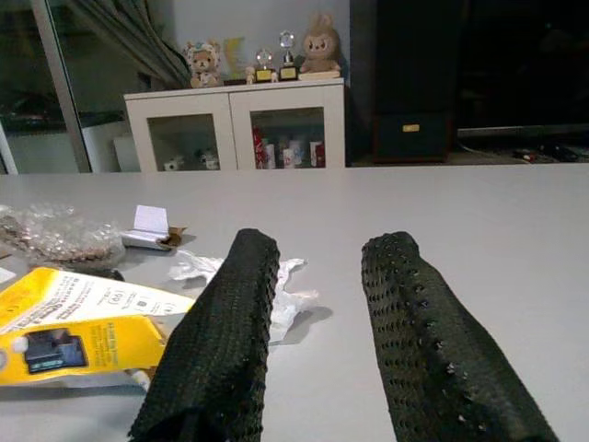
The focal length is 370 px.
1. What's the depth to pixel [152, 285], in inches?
15.3
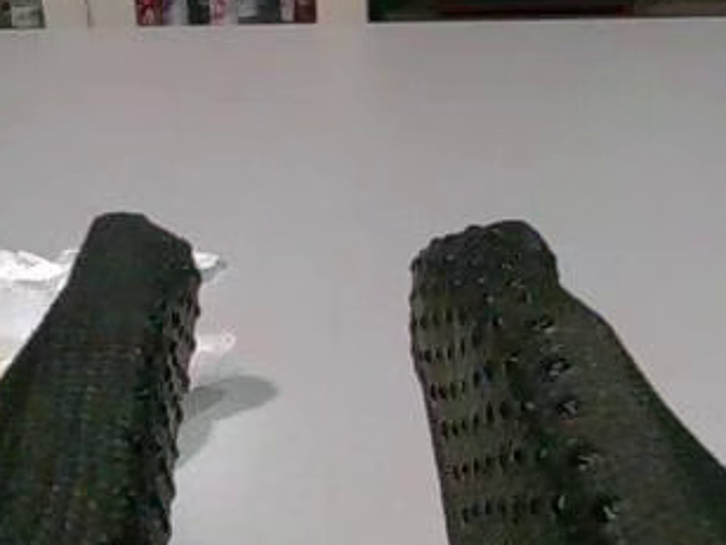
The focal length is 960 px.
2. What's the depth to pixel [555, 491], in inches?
2.7
